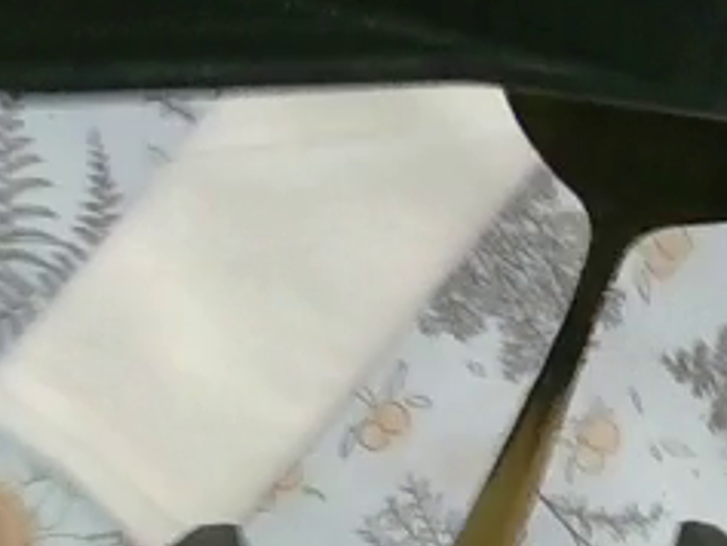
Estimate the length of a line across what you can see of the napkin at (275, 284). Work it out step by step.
True span ≈ 8.0 cm
Opposite edges: (153, 183), (371, 363)
Span in the image = √((371 - 153)² + (363 - 183)²) = 283 px
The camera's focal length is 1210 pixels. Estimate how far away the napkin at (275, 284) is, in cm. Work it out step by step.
Depth = focal length · true span / span in the image = 1210 · 8.0 / 283 = 34.2 cm
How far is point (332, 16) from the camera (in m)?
0.101
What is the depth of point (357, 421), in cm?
35.5
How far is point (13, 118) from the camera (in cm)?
36.2
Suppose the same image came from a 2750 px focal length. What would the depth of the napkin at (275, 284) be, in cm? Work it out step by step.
Depth = focal length · true span / span in the image = 2750 · 8.0 / 283 = 77.7 cm
